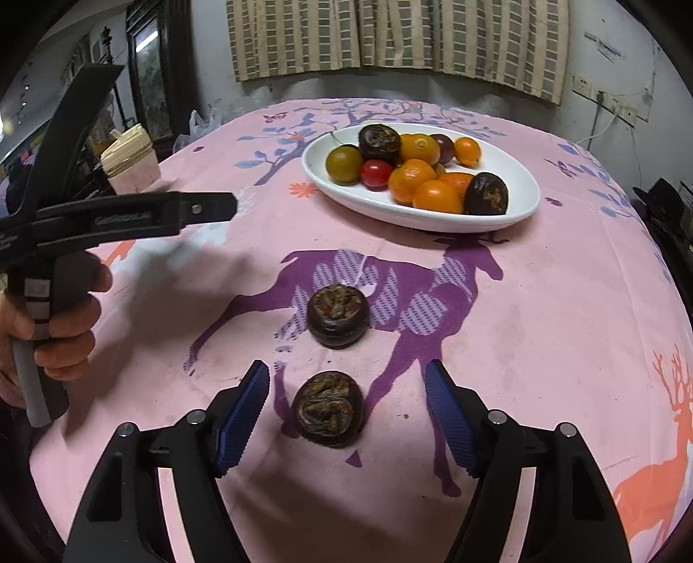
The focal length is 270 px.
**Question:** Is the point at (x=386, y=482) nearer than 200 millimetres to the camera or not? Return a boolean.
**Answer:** true

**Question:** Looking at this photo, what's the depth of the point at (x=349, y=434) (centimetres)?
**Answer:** 11.0 centimetres

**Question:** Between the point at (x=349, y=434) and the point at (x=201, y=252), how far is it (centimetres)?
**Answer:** 19.8 centimetres

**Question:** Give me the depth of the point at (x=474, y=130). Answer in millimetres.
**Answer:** 405 millimetres

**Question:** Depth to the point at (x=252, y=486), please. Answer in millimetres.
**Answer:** 99 millimetres

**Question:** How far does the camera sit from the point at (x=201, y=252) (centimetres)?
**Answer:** 21.4 centimetres

